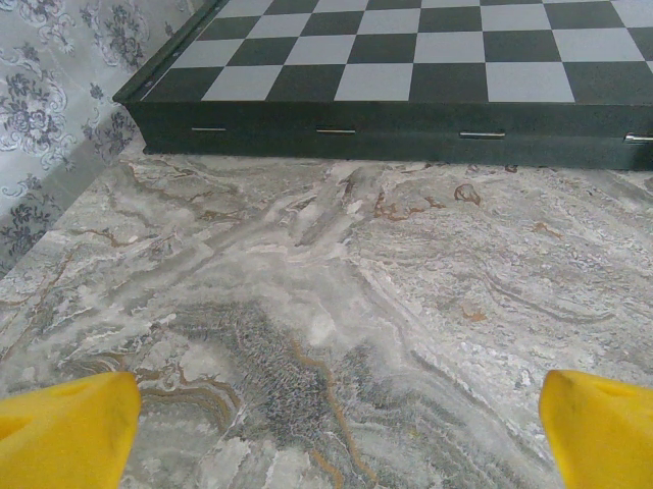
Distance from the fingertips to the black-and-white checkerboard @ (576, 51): 24 cm.
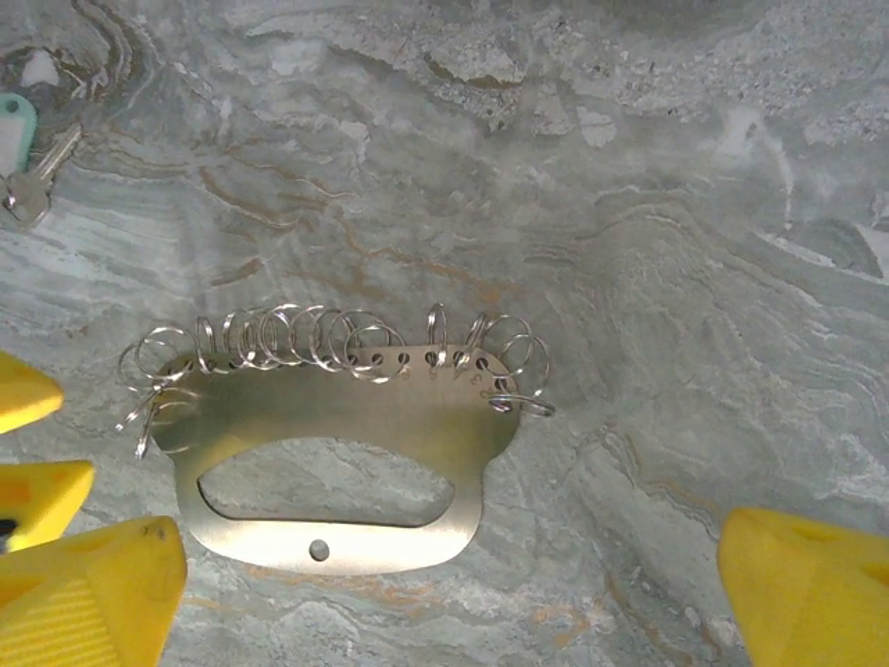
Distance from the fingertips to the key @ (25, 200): 26 cm.
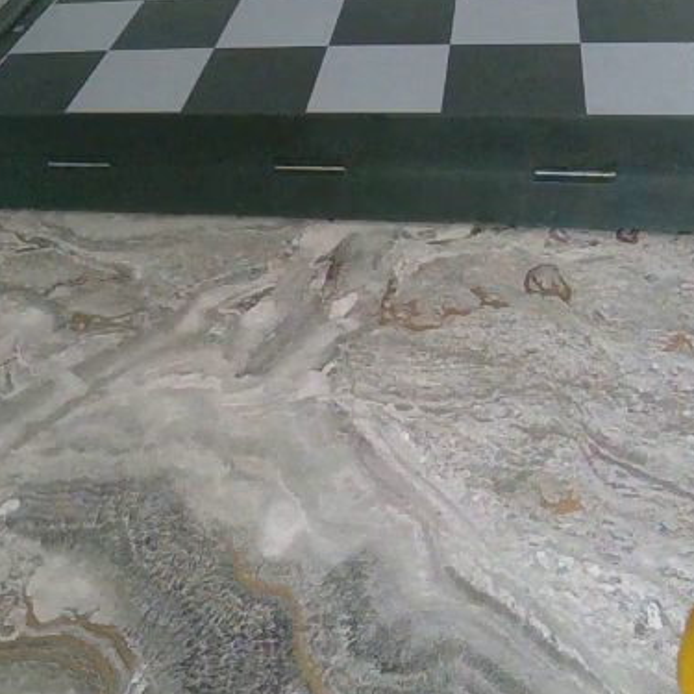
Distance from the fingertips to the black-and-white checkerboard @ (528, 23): 22 cm.
